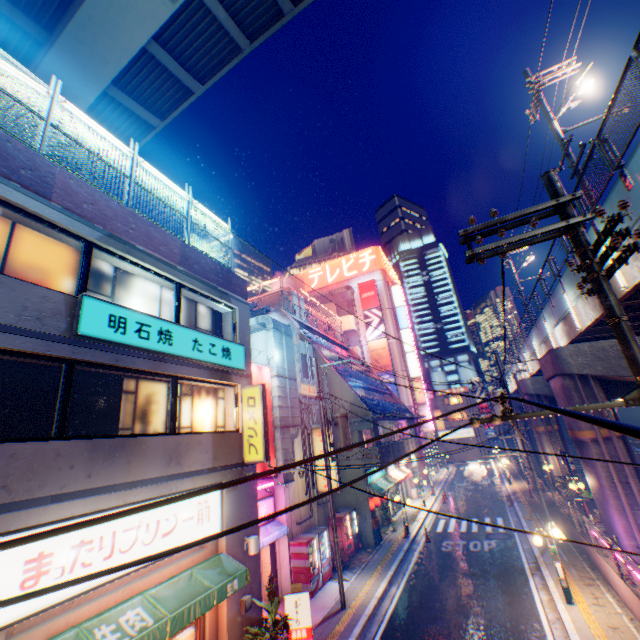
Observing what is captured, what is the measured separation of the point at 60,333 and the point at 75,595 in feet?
16.1

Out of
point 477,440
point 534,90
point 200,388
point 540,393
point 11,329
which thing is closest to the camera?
point 11,329

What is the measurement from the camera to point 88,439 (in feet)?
21.7

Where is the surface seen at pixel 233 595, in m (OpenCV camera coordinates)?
(-2.40, 7.65, 8.88)

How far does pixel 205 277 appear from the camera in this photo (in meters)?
11.2

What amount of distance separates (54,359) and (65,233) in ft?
9.78

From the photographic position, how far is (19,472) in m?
5.51

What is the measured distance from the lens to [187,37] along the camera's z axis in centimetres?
1527

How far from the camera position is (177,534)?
26.1 feet

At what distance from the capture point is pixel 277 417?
15.6 metres

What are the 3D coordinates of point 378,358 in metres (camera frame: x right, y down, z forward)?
(7.87, 5.18, 43.03)

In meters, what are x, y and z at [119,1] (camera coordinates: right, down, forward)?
(-7.85, -12.46, 12.52)

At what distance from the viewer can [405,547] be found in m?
18.0

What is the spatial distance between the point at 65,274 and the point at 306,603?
11.9 metres

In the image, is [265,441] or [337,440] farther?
[337,440]

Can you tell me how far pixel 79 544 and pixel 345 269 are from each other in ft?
152

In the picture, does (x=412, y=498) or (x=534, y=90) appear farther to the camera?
(x=412, y=498)

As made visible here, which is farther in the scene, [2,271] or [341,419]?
[341,419]

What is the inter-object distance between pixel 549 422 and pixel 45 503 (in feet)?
109

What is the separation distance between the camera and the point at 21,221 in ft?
23.0

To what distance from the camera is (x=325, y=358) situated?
24.5 m

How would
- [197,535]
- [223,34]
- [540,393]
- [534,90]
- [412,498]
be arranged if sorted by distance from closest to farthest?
[197,535], [534,90], [223,34], [540,393], [412,498]

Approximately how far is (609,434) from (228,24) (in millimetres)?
26104
